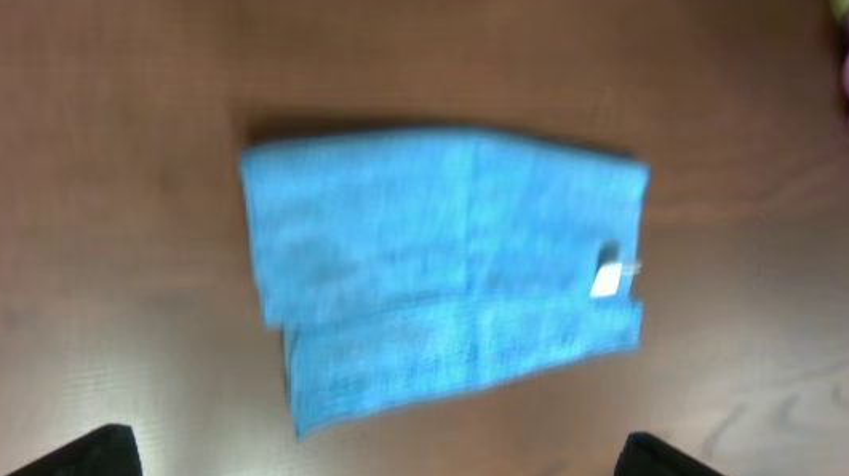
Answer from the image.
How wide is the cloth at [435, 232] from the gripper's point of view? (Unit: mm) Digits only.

187

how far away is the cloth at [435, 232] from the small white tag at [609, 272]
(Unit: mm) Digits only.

147

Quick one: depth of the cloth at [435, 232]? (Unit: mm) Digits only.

345

